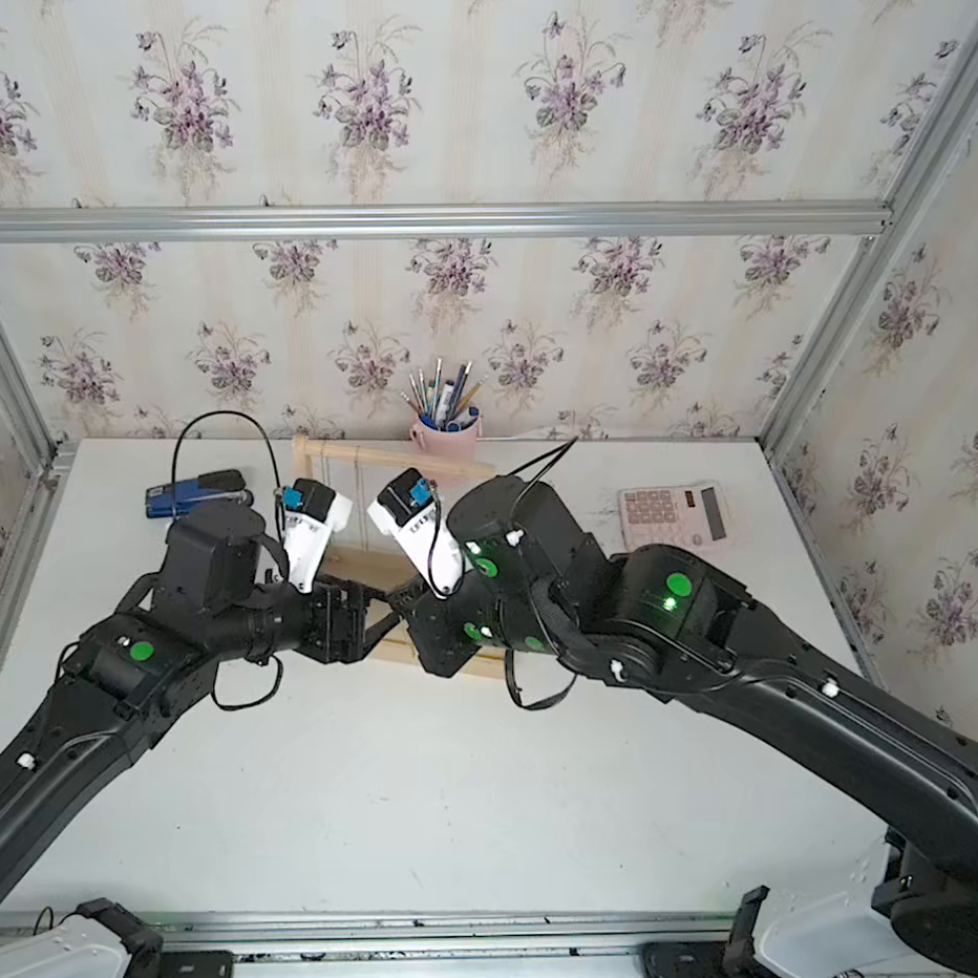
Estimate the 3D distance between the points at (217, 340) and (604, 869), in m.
0.855
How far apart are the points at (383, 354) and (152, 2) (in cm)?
51.8
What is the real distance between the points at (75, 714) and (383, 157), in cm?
74.7
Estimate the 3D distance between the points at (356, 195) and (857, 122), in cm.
60.4
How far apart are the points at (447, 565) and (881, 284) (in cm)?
86.4
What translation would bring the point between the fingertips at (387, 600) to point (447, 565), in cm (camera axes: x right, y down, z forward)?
4.1, -3.9, -13.0
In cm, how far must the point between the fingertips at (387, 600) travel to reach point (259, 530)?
14.9
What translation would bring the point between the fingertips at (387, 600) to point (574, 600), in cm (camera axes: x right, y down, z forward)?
11.4, -2.1, -19.5
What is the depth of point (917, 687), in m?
0.963
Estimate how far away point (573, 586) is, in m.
0.467
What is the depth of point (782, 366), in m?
1.176
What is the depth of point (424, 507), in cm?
55.1
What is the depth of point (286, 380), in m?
1.182
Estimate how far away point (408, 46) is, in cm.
84.7
